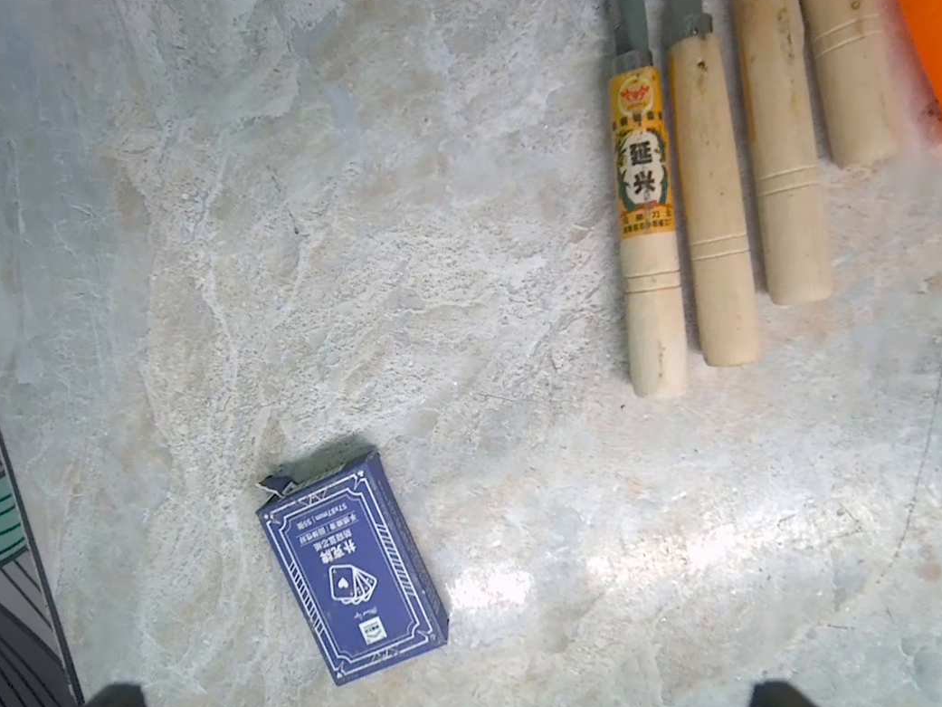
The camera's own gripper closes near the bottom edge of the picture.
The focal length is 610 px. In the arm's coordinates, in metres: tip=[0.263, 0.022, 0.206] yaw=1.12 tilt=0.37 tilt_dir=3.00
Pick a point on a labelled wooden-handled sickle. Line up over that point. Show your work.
Labelled wooden-handled sickle: at (843, 14)
Where the gripper would land: (492, 419)
Offset right in the image ≈ 0.137 m
Offset up in the image ≈ 0.157 m
Image right, in the arm's axes = (cos(yaw), sin(yaw)) = (cos(1.12), sin(1.12)) = (0.436, 0.900)
Image up, in the arm's axes = (-sin(yaw), cos(yaw)) = (-0.900, 0.436)
Move = offset right * image right + offset up * image up = 0.137 * (0.436, 0.900) + 0.157 * (-0.900, 0.436) = (-0.082, 0.192) m
Goal = tip + move = (0.263, 0.022) + (-0.082, 0.192) = (0.181, 0.214) m
Distance to move = sqrt((-0.082)^2 + 0.192^2) = 0.209 m
Lined up before the move (within 0.02 m)? 0.209 >= 0.02, so no
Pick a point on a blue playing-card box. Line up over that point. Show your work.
Blue playing-card box: at (337, 527)
Where the gripper would land: (492, 419)
Offset right in the image ≈ -0.072 m
Offset up in the image ≈ -0.045 m
Image right, in the arm's axes = (cos(yaw), sin(yaw)) = (cos(1.12), sin(1.12)) = (0.436, 0.900)
Image up, in the arm's axes = (-sin(yaw), cos(yaw)) = (-0.900, 0.436)
Move = offset right * image right + offset up * image up = -0.072 * (0.436, 0.900) + (-0.045) * (-0.900, 0.436) = (0.009, -0.084) m
Goal = tip + move = (0.263, 0.022) + (0.009, -0.084) = (0.272, -0.062) m
Distance to move = sqrt(0.009^2 + (-0.084)^2) = 0.084 m
Lined up before the move (within 0.02 m)? 0.084 >= 0.02, so no
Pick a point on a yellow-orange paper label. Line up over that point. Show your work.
Yellow-orange paper label: at (638, 105)
Where the gripper would land: (492, 419)
Offset right in the image ≈ 0.060 m
Offset up in the image ≈ 0.128 m
Image right, in the arm's axes = (cos(yaw), sin(yaw)) = (cos(1.12), sin(1.12)) = (0.436, 0.900)
Image up, in the arm's axes = (-sin(yaw), cos(yaw)) = (-0.900, 0.436)
Move = offset right * image right + offset up * image up = 0.060 * (0.436, 0.900) + 0.128 * (-0.900, 0.436) = (-0.089, 0.110) m
Goal = tip + move = (0.263, 0.022) + (-0.089, 0.110) = (0.174, 0.132) m
Distance to move = sqrt((-0.089)^2 + 0.110^2) = 0.141 m
Lined up before the move (within 0.02 m)? 0.141 >= 0.02, so no
